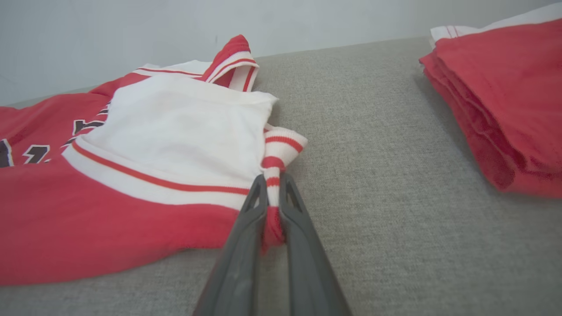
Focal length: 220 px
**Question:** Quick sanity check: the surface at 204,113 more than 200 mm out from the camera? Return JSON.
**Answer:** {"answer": false}

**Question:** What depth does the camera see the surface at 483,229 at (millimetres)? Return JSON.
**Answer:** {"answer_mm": 97}

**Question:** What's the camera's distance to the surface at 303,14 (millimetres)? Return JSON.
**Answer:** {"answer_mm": 419}

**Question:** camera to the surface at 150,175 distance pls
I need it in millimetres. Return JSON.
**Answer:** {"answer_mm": 127}

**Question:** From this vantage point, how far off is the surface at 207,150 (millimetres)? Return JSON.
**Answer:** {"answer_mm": 130}

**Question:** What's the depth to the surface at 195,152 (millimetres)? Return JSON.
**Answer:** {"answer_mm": 129}

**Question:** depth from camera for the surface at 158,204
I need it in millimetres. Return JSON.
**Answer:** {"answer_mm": 117}

